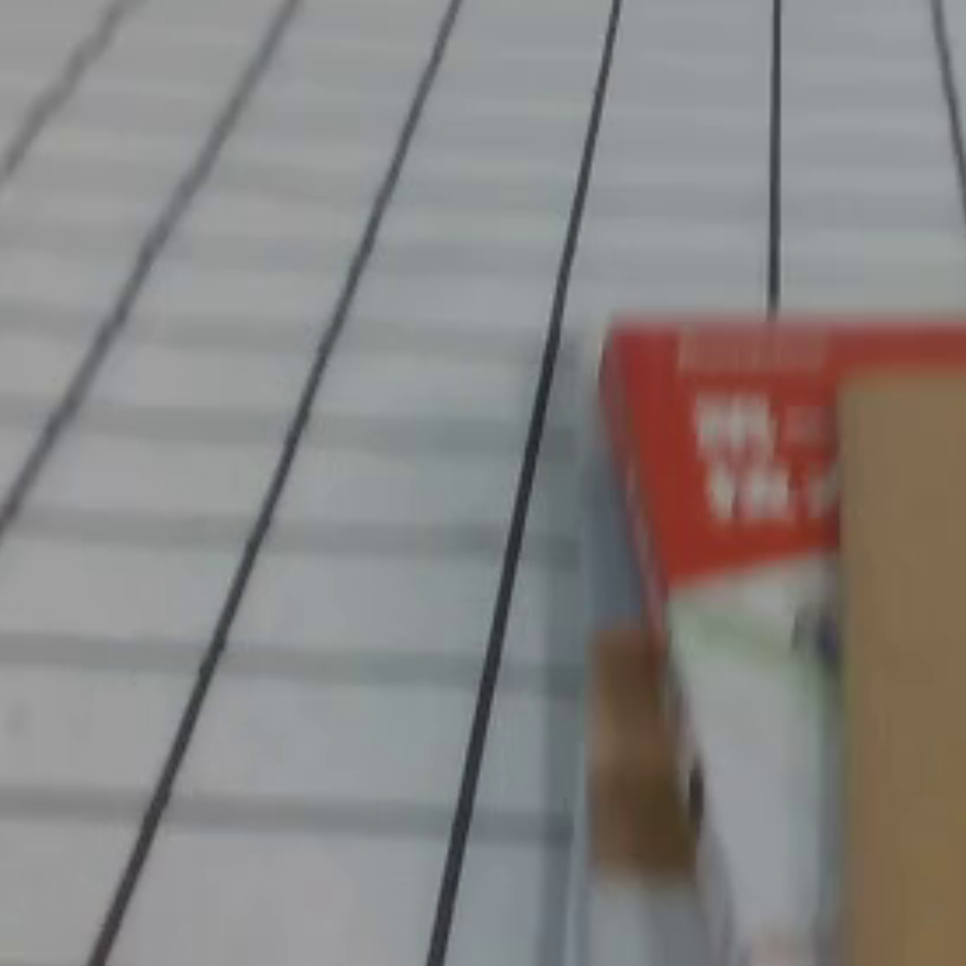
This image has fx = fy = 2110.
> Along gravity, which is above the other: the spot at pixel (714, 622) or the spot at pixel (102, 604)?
The spot at pixel (714, 622) is higher.
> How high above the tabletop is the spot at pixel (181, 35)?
It's 0.0 in up.
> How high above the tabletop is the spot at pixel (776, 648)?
It's 1.0 in up.
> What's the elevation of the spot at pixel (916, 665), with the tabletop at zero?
It's 1.2 in up.
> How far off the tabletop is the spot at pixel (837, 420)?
Its height is 1.0 in.
